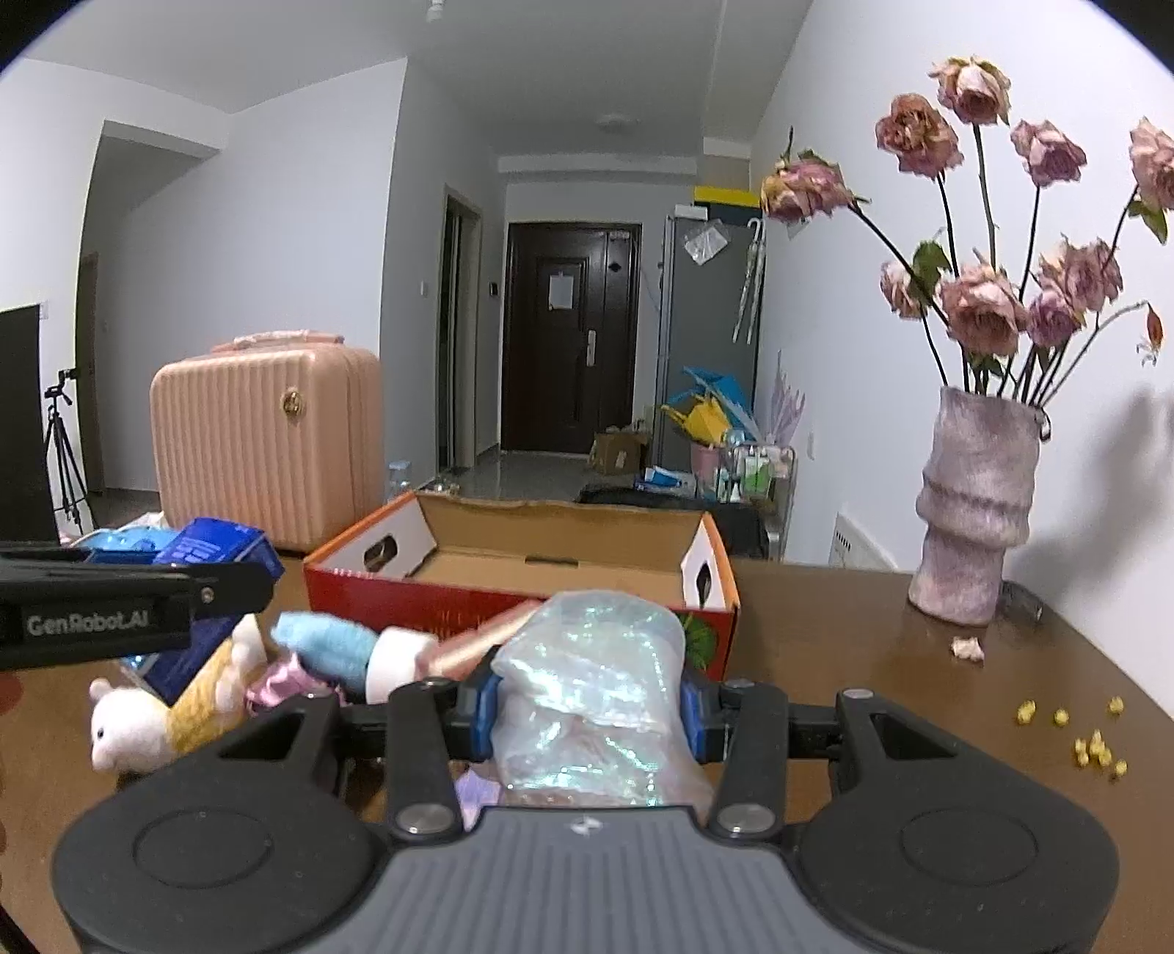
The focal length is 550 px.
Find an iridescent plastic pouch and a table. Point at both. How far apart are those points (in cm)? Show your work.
Iridescent plastic pouch: at (595, 690), depth ≈ 10.6 cm
Table: at (844, 646), depth ≈ 44.2 cm
Gap in the image plane ≈ 23.8 cm
Depth gap = 44.2 - 10.6 = 33.6 cm
Distance = sqrt(gap in the image plane^2 + depth gap^2) = sqrt(23.8^2 + 33.6^2) = 41.2 cm
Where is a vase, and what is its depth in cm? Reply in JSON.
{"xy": [976, 514], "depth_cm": 43.5}
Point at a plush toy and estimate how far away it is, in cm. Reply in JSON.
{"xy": [158, 716], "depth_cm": 21.9}
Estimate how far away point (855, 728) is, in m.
0.074
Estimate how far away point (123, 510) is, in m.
2.720
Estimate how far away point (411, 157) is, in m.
2.427
